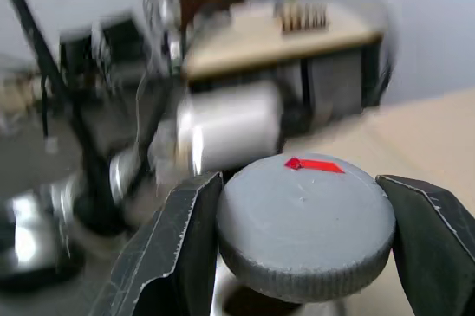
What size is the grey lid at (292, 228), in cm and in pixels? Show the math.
True span ≈ 4.4 cm
Edge pixels: (218, 231), (394, 226)
Span in the image = √((394 - 218)² + (231 - 226)²) = 176 px
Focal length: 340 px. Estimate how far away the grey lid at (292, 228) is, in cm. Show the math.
Distance = focal length × true span / span in the image = 340 × 4.4 / 176 = 8.5 cm
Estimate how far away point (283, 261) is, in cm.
7.5
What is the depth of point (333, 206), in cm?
9.0
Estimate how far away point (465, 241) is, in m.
0.064
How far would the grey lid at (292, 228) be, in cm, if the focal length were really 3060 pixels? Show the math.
Distance = focal length × true span / span in the image = 3060 × 4.4 / 176 = 76.5 cm
